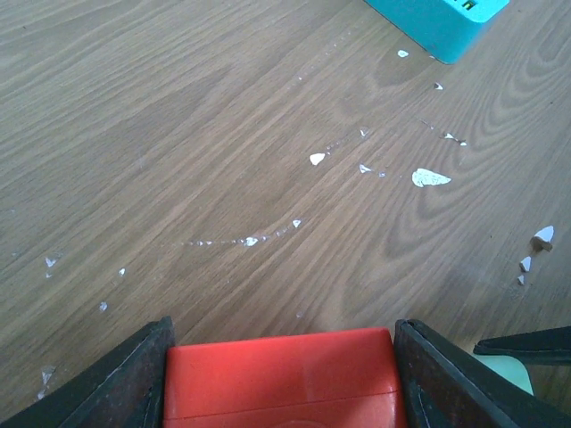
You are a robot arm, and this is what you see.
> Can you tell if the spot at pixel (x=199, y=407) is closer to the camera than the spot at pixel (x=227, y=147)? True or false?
True.
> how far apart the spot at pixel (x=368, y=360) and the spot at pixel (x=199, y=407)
4.1 centimetres.
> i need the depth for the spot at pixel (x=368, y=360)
8.6 centimetres.
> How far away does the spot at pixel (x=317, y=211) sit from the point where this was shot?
17.1 centimetres.
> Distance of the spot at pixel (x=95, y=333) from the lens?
13.4 centimetres.
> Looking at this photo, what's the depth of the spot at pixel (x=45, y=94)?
16.9 centimetres.
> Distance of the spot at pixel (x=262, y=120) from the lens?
18.6 centimetres.
